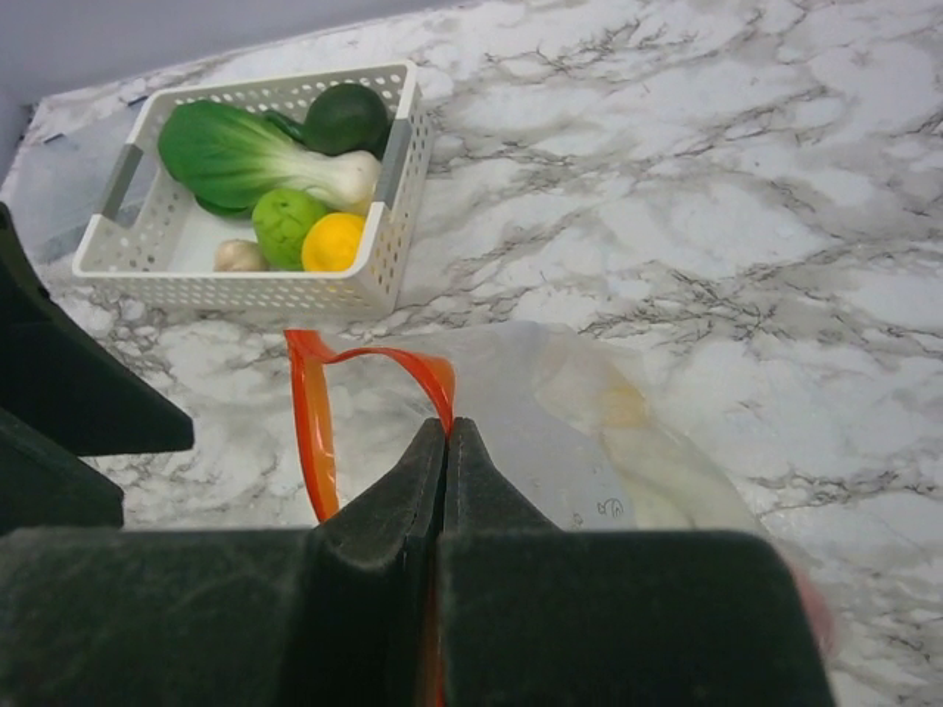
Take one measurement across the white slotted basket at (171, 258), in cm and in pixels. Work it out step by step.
Actual span ≈ 29.2 cm
Opposite edges: (112, 174), (421, 192)
Span in the image = √((421 − 112)² + (192 − 174)²) = 310 px
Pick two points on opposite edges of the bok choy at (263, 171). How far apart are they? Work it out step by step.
Actual span ≈ 7.6 cm
Opposite edges: (251, 208), (278, 130)
Span in the image = √((278 − 251)² + (208 − 130)²) = 83 px
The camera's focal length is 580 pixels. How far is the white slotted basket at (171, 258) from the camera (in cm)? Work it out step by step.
Distance = focal length × actual span / span in the image = 580 × 29.2 / 310 = 54.6 cm
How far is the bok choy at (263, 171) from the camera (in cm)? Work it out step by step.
Distance = focal length × actual span / span in the image = 580 × 7.6 / 83 = 53.1 cm
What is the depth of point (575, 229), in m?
0.472
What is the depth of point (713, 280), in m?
0.422
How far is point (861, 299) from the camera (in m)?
0.388
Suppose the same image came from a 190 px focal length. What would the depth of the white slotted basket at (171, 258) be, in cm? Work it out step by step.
Distance = focal length × actual span / span in the image = 190 × 29.2 / 310 = 17.9 cm
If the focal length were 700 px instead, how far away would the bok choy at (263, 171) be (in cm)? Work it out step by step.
Distance = focal length × actual span / span in the image = 700 × 7.6 / 83 = 64.1 cm
